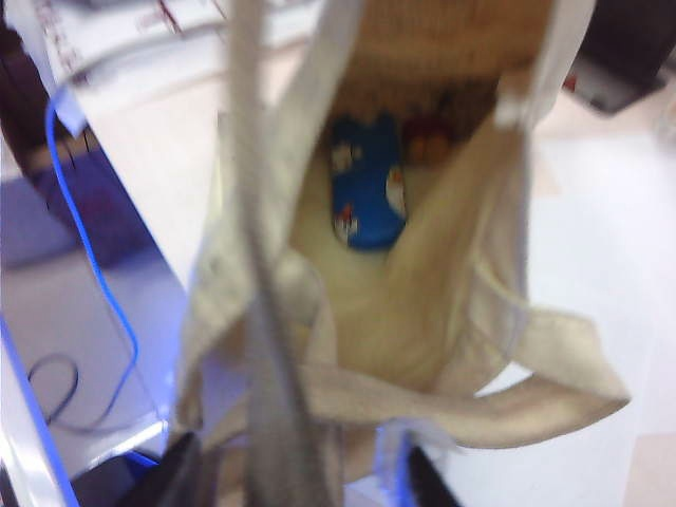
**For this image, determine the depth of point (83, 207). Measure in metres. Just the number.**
1.102

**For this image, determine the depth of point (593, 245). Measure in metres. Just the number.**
0.411

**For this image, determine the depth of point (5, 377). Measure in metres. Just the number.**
0.338

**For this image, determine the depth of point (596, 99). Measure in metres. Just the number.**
0.530

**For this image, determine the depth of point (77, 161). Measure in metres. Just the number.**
1.002

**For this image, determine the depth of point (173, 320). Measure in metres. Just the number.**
1.205

